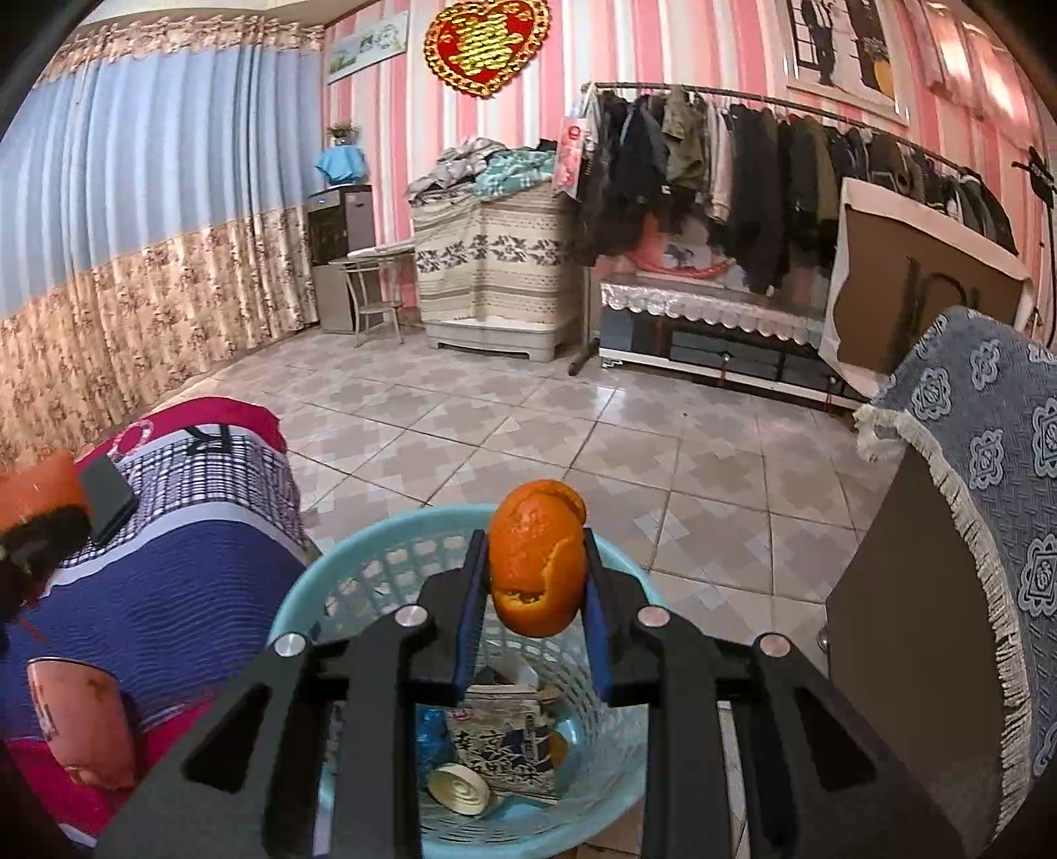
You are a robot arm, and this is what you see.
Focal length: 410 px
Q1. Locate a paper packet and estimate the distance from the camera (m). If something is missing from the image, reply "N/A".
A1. (506, 741), 0.277 m

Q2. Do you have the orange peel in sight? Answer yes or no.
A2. yes

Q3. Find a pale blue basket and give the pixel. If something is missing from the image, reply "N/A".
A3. (370, 562)

